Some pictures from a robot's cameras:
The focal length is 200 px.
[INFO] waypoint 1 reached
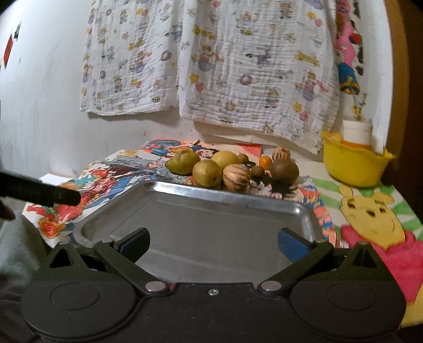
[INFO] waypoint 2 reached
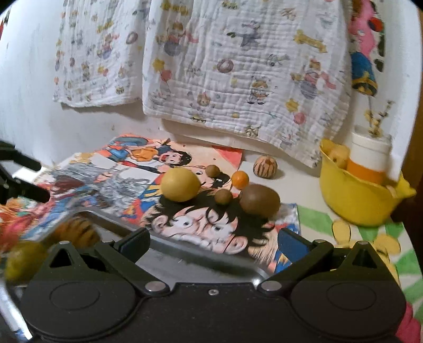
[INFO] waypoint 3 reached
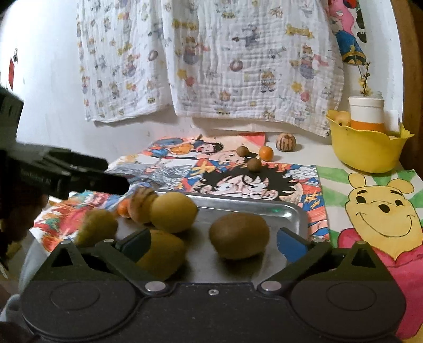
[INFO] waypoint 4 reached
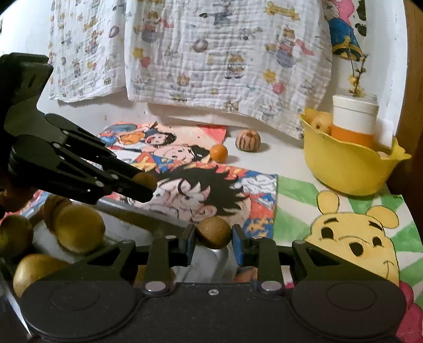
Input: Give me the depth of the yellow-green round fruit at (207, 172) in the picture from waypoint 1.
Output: 34 cm
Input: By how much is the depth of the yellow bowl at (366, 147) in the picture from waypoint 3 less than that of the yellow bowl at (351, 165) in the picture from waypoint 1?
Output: 8 cm
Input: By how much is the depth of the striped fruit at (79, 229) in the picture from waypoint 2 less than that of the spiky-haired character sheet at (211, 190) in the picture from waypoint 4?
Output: 12 cm
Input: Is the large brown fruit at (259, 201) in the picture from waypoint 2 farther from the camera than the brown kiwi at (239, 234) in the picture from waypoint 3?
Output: Yep
